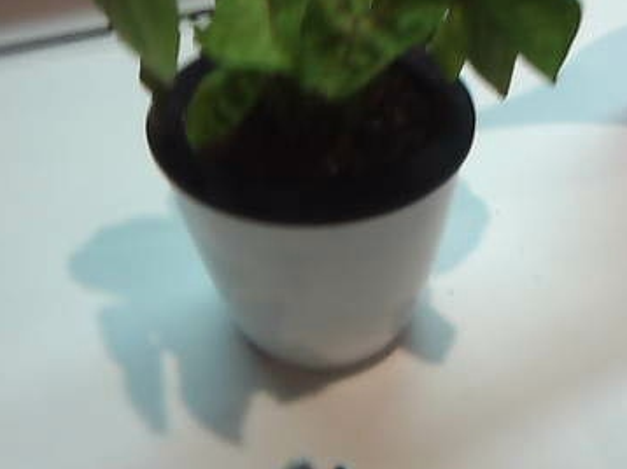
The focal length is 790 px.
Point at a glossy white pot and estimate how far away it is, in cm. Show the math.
Position in the image: (319, 268)
Edges: (185, 216), (446, 214)
Apparent size = √((446 − 185)² + (216 − 214)²) = 261 px
True size ≈ 10.3 cm
Depth = focal length × true size ÷ apparent size = 790 × 10.3 ÷ 261 = 31.2 cm
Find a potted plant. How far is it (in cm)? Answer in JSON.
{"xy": [310, 140], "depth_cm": 32.3}
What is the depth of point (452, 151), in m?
0.308
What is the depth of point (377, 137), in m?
0.329
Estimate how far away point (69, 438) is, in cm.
35.2
